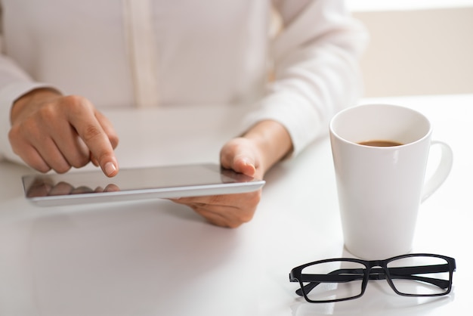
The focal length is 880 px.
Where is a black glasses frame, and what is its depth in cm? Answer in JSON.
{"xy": [374, 274], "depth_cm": 78.6}
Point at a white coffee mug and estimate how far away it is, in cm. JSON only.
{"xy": [383, 177], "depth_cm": 76.1}
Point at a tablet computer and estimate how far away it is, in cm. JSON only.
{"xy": [136, 184], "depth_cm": 79.4}
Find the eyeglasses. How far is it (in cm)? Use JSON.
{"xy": [362, 271], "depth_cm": 78.4}
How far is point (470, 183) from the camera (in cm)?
93.8
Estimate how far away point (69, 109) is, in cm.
88.8
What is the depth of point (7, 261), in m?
0.843
